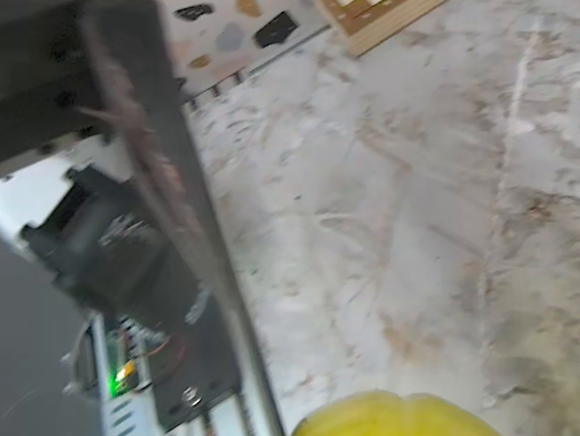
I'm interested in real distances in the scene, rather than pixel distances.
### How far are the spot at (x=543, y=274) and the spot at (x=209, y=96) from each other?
The distance is about 45.1 cm.

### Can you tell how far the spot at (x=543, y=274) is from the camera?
Its depth is about 41.9 cm.

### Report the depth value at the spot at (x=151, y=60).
About 15.5 cm.

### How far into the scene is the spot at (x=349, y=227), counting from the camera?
Roughly 51.8 cm.

